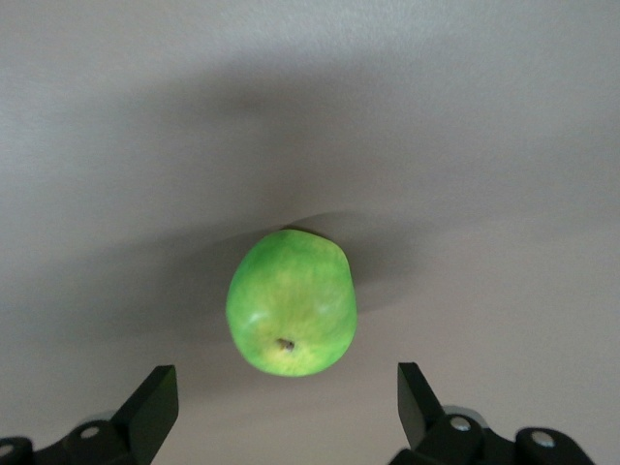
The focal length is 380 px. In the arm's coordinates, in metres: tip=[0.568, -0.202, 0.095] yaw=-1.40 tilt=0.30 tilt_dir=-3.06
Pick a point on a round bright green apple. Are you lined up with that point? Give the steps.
Round bright green apple: at (292, 314)
Where the gripper would land: (292, 318)
Offset right in the image ≈ 0.000 m
Offset up in the image ≈ 0.002 m
Image right, in the arm's axes = (cos(yaw), sin(yaw)) = (cos(-1.40), sin(-1.40)) = (0.170, -0.985)
Image up, in the arm's axes = (-sin(yaw), cos(yaw)) = (0.985, 0.170)
Move = offset right · image right + offset up · image up = 0.000 · (0.170, -0.985) + 0.002 · (0.985, 0.170) = (0.002, 0.000) m
Goal = tip + move = (0.568, -0.202) + (0.002, 0.000) = (0.570, -0.202) m
Length of the move = √(0.002² + 0.000²) = 0.002 m
Lined up (within 0.02 m)? 0.002 < 0.02, so yes
